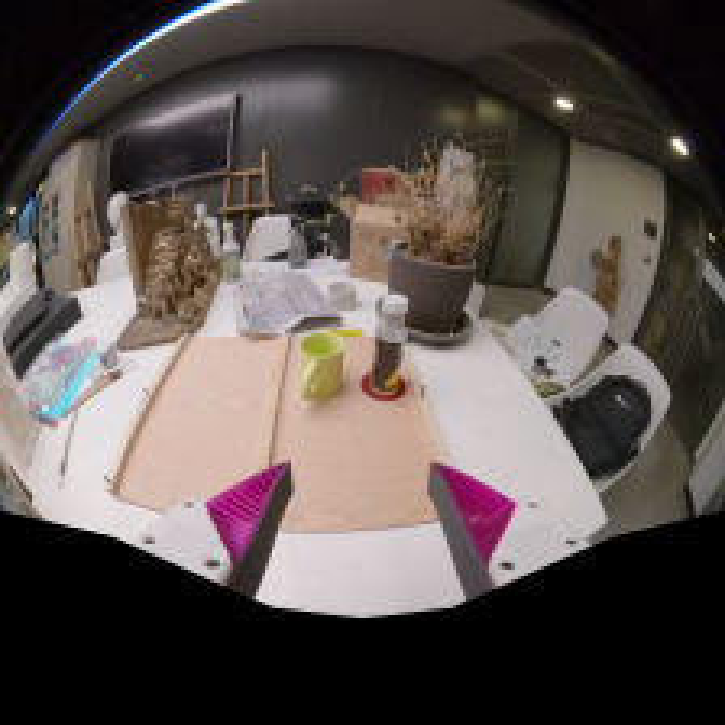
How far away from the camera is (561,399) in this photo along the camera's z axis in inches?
38.04

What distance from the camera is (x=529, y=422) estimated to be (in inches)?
19.65

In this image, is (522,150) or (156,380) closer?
(156,380)

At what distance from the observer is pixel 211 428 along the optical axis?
16.73 inches

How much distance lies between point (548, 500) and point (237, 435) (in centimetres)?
53.5

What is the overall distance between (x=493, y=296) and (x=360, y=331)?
286.2 cm

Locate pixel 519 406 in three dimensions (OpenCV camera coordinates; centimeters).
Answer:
(33.3, 9.7, 53.7)

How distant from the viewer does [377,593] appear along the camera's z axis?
0.825ft

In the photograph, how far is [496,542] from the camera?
0.075 m

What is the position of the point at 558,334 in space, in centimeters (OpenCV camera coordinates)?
(102.0, -13.7, 122.6)

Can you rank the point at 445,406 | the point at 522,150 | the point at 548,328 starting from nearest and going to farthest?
the point at 445,406 < the point at 548,328 < the point at 522,150

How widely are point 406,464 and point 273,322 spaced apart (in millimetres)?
494

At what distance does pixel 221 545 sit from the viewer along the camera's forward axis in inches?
2.68

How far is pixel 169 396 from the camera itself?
46.7 centimetres

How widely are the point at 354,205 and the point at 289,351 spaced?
2.062 feet

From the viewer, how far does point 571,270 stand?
2.945 metres

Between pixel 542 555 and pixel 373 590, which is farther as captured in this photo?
pixel 373 590
